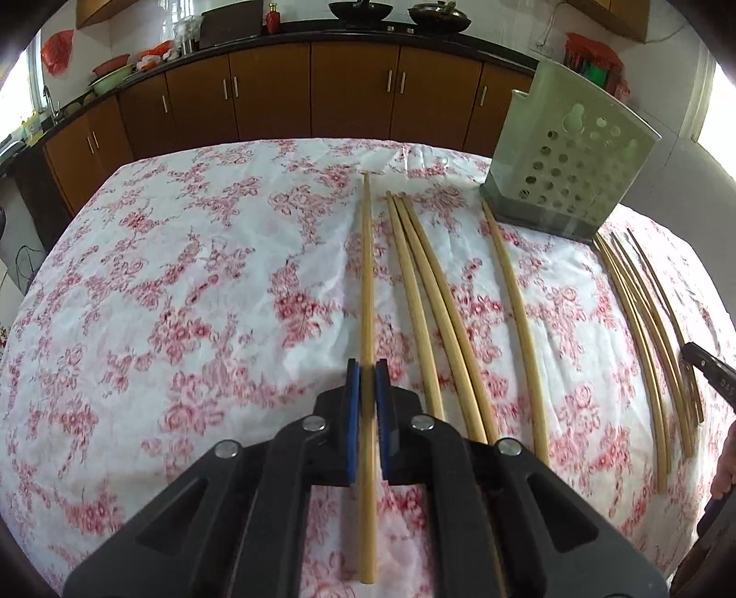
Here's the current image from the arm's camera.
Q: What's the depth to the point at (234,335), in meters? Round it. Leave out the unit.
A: 0.14
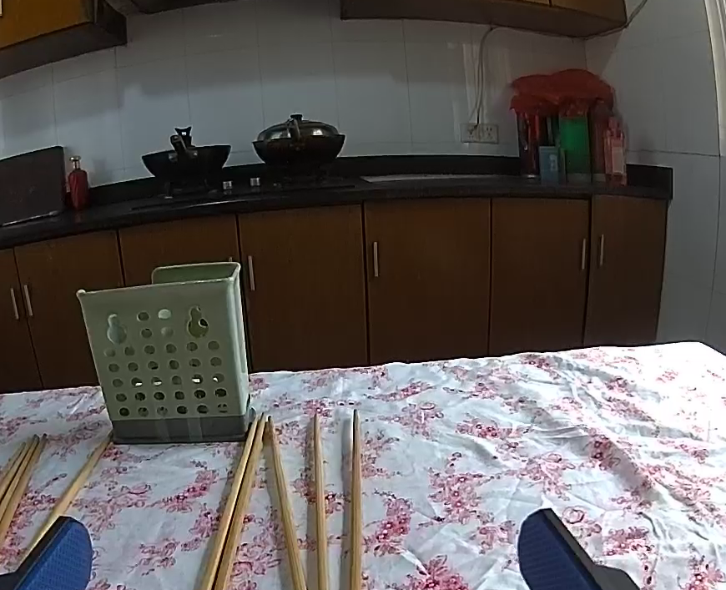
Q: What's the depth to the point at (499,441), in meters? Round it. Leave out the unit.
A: 0.41
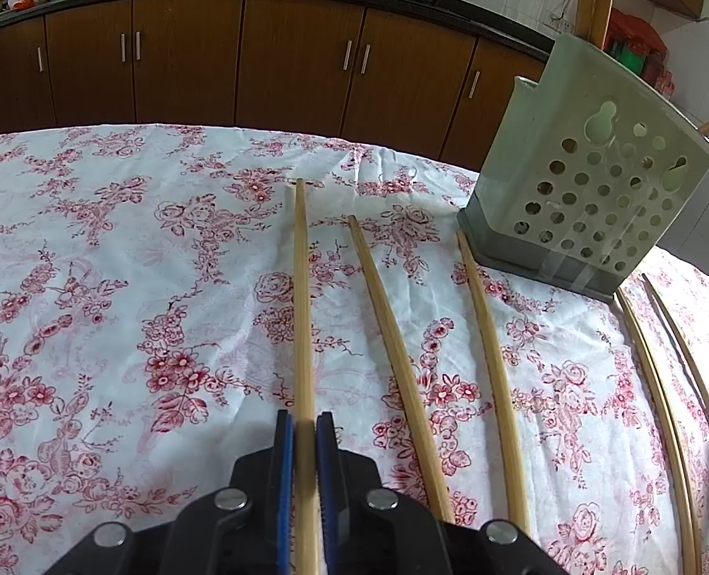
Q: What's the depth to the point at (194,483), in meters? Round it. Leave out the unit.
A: 0.10
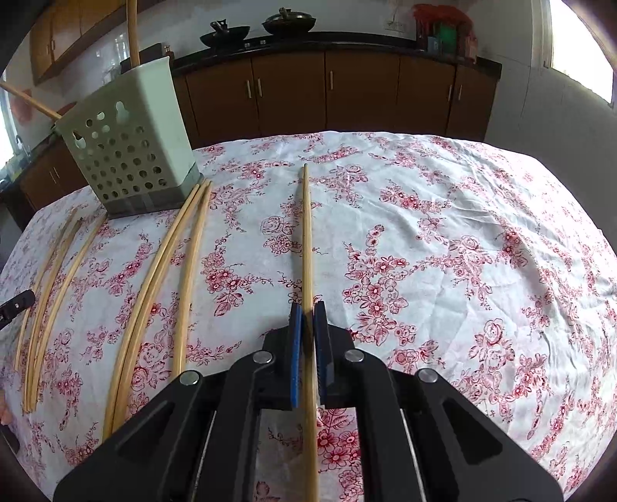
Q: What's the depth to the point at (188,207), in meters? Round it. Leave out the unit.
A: 0.20
